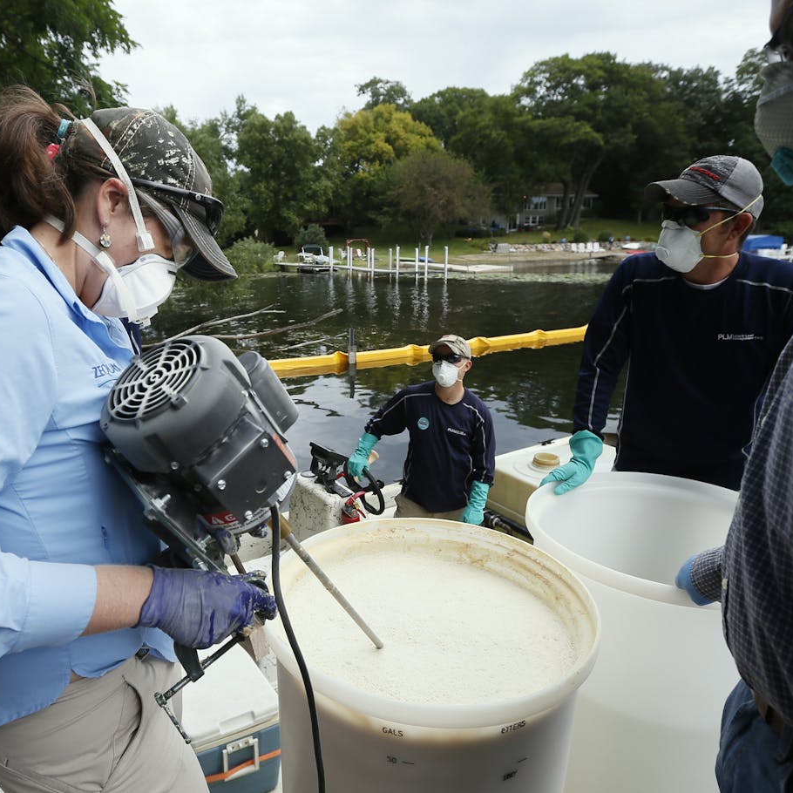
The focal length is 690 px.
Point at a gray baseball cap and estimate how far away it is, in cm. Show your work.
Pixel: (169, 180)
Edge pixels: (122, 108), (233, 277)
Size in the image = √((233 - 122)² + (277 - 108)²) = 202 px
Physical size ≈ 24.3 cm
Depth = focal length × physical size / size in the image = 690 × 24.3 / 202 = 83.0 cm
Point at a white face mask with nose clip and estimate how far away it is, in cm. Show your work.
Pixel: (134, 277)
Edge pixels: (90, 118), (144, 324)
Size in the image = √((144 - 90)² + (324 - 118)²) = 213 px
Physical size ≈ 26.1 cm
Depth = focal length × physical size / size in the image = 690 × 26.1 / 213 = 84.5 cm
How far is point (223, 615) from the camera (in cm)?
72.5
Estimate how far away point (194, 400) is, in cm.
63.4
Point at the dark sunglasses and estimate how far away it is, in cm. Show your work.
Pixel: (189, 196)
Edge pixels: (132, 179), (221, 216)
Size in the image = √((221 - 132)² + (216 - 179)²) = 96 px
Physical size ≈ 12.4 cm
Depth = focal length × physical size / size in the image = 690 × 12.4 / 96 = 89.1 cm
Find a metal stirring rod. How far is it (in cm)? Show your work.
Pixel: (325, 581)
Edge pixels: (278, 517), (381, 648)
Size in the image = √((381 - 278)² + (648 - 517)²) = 167 px
Physical size ≈ 19.3 cm
Depth = focal length × physical size / size in the image = 690 × 19.3 / 167 = 79.7 cm
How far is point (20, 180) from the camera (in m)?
0.754
